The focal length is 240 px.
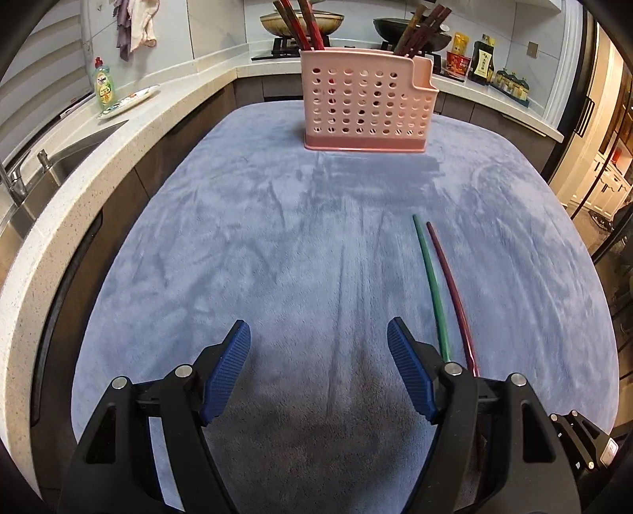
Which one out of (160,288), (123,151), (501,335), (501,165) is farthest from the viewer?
(501,165)

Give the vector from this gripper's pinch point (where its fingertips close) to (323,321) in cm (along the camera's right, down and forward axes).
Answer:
(0.5, 1.3, 4.5)

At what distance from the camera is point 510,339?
0.506 ft

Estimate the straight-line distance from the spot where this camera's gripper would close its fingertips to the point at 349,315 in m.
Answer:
0.05

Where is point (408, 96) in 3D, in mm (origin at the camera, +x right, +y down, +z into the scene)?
(117, -206, 248)

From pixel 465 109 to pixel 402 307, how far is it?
32.16 inches

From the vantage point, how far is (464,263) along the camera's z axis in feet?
0.67

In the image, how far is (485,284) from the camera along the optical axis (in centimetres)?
18.8

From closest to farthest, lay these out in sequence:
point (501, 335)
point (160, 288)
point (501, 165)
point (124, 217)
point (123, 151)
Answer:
point (501, 335)
point (160, 288)
point (123, 151)
point (124, 217)
point (501, 165)

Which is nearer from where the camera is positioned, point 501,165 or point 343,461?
point 343,461

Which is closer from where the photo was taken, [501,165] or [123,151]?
[123,151]

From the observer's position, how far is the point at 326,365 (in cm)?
15.6

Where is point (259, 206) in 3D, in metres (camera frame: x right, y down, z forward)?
(-0.061, -0.053, 0.249)

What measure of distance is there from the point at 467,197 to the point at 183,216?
34.4cm

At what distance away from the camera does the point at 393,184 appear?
0.27 m

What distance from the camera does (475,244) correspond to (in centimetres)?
21.6

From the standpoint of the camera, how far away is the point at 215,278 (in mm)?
197

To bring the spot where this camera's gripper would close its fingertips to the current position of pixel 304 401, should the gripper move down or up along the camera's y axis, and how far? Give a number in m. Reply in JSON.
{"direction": "down", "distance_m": 0.061}

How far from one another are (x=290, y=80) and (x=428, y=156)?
1.766 feet

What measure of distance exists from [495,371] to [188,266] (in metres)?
0.28

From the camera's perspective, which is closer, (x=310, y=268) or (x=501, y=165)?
(x=310, y=268)

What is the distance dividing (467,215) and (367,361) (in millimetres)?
202

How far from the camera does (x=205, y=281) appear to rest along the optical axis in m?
0.20

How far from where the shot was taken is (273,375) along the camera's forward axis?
0.15 m

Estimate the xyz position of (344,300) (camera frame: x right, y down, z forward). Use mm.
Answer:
(21, 34, 186)

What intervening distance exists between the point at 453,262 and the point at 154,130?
46.5 cm

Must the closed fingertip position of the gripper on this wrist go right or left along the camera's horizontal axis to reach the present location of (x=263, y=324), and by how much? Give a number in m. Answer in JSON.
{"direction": "left", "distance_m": 0.040}
